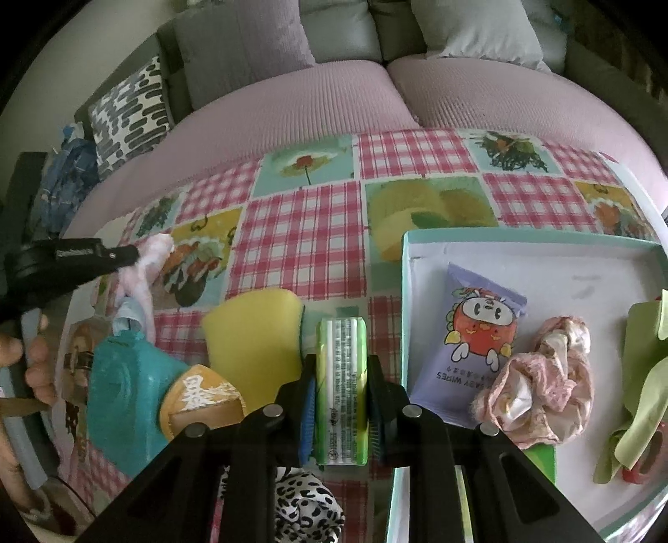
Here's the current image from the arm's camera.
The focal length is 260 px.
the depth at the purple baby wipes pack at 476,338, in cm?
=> 13.1 centimeters
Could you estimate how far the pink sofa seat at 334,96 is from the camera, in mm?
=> 363 millimeters
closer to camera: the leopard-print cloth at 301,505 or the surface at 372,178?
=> the leopard-print cloth at 301,505
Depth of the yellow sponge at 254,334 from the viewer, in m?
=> 0.155 meters
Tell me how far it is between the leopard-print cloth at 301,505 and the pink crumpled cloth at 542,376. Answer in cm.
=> 14.4 centimeters
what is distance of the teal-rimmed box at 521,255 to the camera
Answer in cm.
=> 15.5 centimeters
